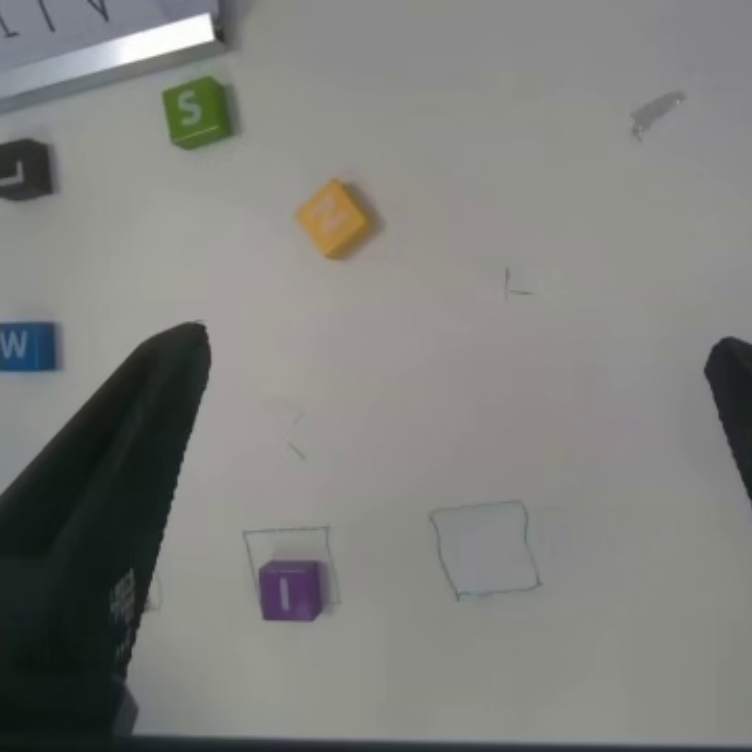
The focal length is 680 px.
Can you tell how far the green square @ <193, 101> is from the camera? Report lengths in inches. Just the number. 14.2
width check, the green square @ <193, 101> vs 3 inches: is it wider No
